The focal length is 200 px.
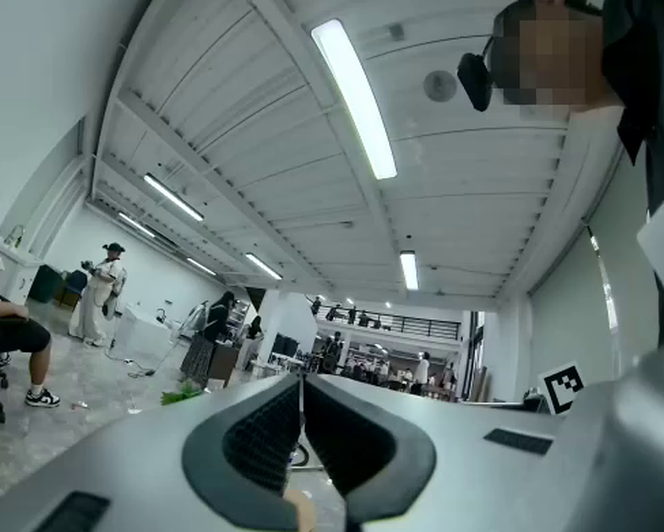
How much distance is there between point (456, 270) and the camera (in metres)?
3.307

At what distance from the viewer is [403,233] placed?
2856 mm

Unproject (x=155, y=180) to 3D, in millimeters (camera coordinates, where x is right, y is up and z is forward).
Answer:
(-2546, 1330, 2269)

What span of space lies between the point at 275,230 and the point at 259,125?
193.6 centimetres

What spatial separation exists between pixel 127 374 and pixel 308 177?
331.4 cm

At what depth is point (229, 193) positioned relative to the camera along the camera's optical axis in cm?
266.1

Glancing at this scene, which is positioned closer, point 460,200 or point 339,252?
point 460,200

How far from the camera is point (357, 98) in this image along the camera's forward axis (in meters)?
1.140

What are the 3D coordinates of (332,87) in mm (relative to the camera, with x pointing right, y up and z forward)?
(51, 1326, 1282)

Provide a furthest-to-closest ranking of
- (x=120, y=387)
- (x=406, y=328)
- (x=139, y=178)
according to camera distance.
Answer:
1. (x=406, y=328)
2. (x=139, y=178)
3. (x=120, y=387)

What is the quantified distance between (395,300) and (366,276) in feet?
2.918

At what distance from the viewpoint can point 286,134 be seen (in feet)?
6.070

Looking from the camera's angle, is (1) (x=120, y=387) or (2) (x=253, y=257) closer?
(1) (x=120, y=387)

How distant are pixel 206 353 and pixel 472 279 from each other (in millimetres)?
4560

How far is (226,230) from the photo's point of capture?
3980mm

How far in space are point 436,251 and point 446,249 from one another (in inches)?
6.41

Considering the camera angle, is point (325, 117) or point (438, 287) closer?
point (325, 117)

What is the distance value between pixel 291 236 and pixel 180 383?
9.910 ft

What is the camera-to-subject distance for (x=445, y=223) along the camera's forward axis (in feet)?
8.162

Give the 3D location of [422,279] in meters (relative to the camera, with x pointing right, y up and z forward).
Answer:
(1.746, -0.250, 3.893)

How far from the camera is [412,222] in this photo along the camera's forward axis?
262.6 cm

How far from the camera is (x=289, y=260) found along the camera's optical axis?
461.3cm

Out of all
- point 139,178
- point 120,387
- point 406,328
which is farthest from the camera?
point 406,328
